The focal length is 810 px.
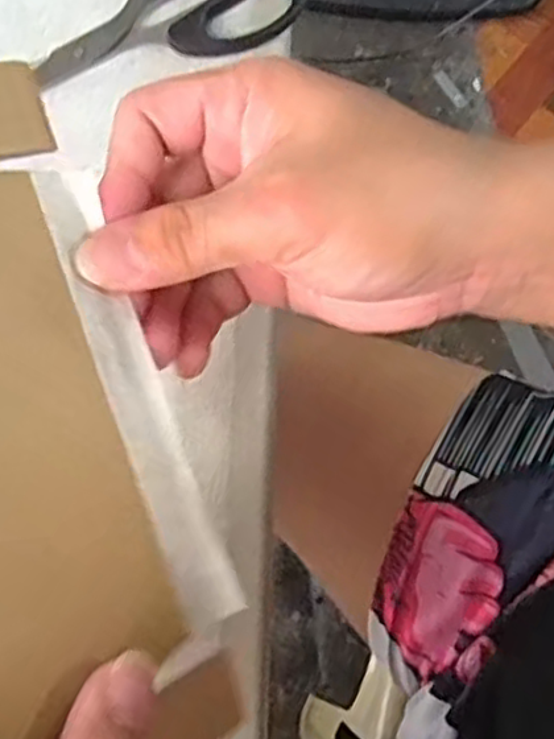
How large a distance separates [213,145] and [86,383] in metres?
0.08

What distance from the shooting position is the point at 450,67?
1202 millimetres

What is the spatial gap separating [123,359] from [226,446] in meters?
0.08

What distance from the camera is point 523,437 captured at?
1.531 ft

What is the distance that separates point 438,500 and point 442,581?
0.147 ft

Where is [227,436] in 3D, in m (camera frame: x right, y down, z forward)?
(-0.018, 0.024, 0.297)

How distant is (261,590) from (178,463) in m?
0.09

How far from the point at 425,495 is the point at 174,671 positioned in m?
0.28

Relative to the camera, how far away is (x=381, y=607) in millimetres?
509

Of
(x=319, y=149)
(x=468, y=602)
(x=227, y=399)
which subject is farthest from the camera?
(x=468, y=602)

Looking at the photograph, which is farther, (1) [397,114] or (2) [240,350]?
(2) [240,350]

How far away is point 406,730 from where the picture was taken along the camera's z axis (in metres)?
0.51

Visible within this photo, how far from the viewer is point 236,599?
23.1cm

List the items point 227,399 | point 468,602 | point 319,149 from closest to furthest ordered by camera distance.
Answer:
point 319,149 → point 227,399 → point 468,602

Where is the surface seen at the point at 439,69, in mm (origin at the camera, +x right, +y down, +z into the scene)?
(246, -455, 1200)

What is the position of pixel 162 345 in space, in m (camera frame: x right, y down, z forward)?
(-0.033, -0.007, 0.233)

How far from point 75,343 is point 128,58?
171 millimetres

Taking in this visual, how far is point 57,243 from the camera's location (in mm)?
214

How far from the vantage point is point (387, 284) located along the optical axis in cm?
21.8

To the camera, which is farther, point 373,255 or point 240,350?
point 240,350

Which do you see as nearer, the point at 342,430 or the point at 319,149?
the point at 319,149

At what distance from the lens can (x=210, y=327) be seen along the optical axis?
10.24 inches

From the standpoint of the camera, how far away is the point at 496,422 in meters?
0.47
